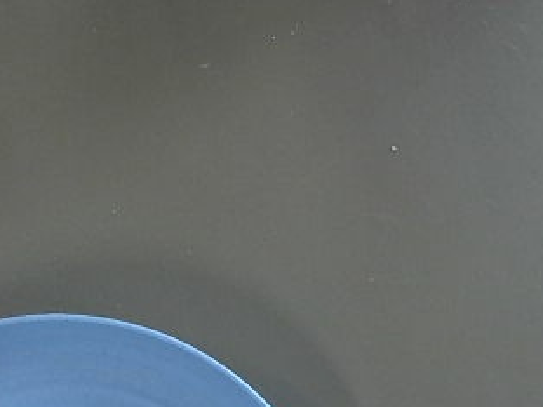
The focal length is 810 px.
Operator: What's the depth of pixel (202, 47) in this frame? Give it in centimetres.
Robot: 34.9
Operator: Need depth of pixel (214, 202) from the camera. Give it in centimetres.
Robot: 34.2
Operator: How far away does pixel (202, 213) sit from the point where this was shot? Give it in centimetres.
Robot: 34.2
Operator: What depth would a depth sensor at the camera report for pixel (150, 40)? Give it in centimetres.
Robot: 35.0
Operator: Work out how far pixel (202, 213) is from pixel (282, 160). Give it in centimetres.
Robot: 4.0
